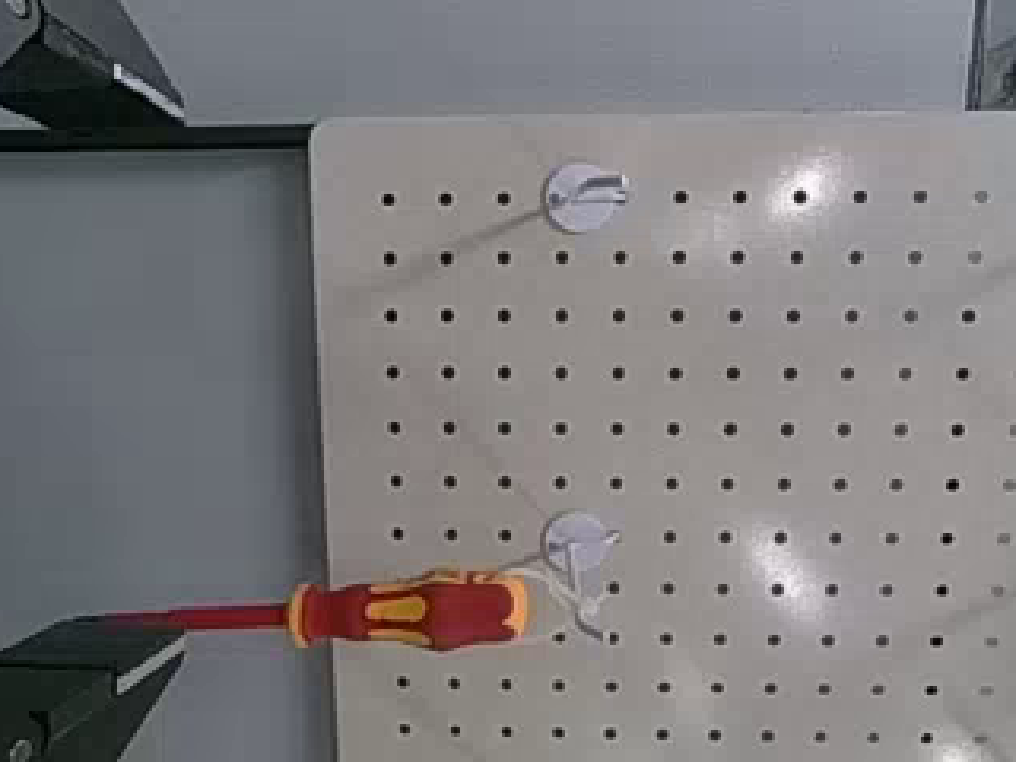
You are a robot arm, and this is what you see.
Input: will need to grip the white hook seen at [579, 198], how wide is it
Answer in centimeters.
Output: roughly 4.0 cm
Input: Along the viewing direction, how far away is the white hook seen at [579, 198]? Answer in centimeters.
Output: roughly 33.8 cm
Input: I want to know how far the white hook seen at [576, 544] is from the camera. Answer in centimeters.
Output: roughly 36.3 cm
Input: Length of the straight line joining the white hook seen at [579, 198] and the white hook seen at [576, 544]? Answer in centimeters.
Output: roughly 17.8 cm
